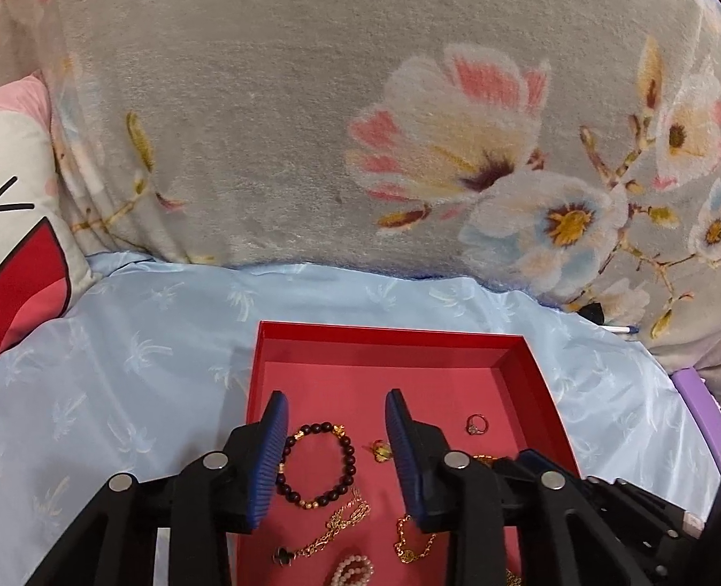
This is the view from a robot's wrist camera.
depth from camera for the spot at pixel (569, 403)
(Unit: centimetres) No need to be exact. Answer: 29
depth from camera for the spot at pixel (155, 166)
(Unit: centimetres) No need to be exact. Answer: 28
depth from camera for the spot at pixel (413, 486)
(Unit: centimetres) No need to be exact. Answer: 7
